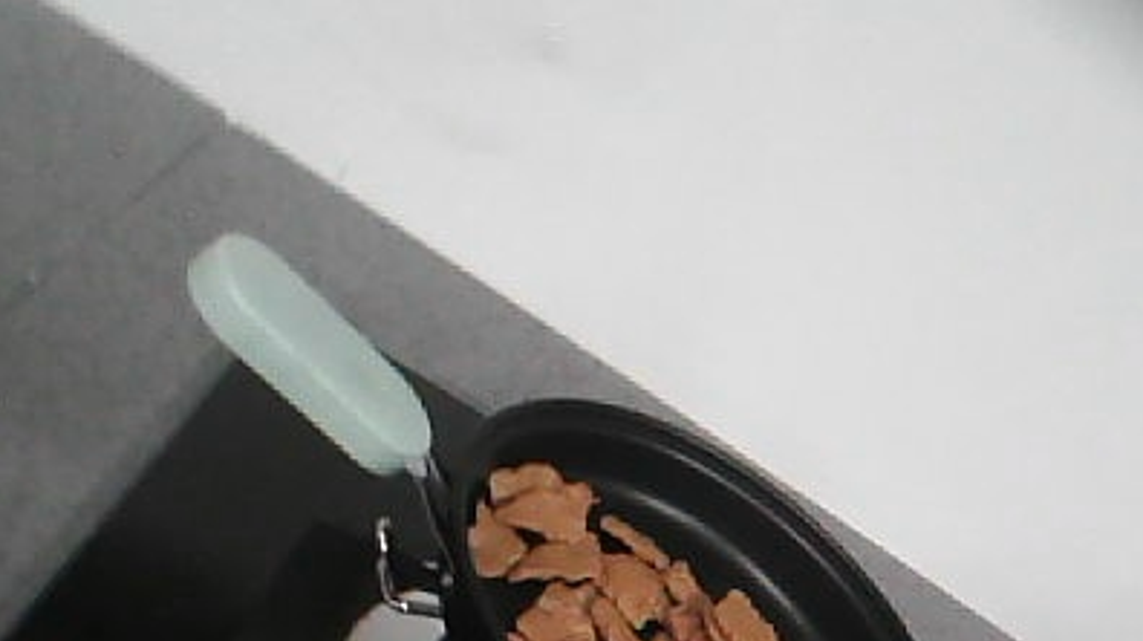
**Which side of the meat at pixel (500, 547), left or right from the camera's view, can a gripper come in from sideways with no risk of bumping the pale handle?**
right

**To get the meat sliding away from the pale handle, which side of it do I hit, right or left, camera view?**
left

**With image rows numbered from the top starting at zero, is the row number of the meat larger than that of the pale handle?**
yes

